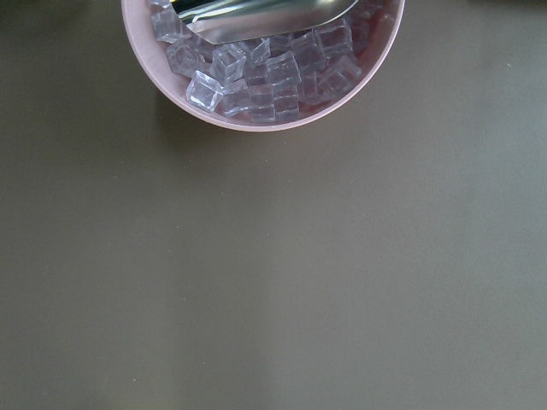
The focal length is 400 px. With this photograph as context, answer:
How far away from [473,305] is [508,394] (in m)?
0.089

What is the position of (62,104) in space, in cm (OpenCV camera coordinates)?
(-20.6, -9.7, 38.4)

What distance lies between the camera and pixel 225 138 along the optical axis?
37.5 cm

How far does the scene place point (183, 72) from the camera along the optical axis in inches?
12.60

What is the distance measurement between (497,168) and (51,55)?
0.436 meters

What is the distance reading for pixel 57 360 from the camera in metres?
0.391

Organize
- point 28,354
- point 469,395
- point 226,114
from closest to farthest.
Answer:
point 226,114, point 469,395, point 28,354

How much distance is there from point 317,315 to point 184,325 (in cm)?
12.9

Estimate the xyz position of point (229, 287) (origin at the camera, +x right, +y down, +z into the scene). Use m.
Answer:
(-0.043, 0.080, 0.378)

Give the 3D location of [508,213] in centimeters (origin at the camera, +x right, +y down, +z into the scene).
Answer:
(21.3, 0.9, 36.0)

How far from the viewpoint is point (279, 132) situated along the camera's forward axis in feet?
1.220

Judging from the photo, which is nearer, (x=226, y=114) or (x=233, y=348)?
(x=226, y=114)

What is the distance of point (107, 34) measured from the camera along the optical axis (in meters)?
0.380

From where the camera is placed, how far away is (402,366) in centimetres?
37.0

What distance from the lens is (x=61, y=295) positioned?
38.9cm

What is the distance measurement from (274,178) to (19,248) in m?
0.263

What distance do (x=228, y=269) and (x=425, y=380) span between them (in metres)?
0.211

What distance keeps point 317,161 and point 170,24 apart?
169 mm

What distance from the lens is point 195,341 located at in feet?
1.252

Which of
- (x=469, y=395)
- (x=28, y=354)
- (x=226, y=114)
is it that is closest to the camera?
(x=226, y=114)

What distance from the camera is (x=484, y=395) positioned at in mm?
366

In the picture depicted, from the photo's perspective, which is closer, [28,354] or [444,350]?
[444,350]
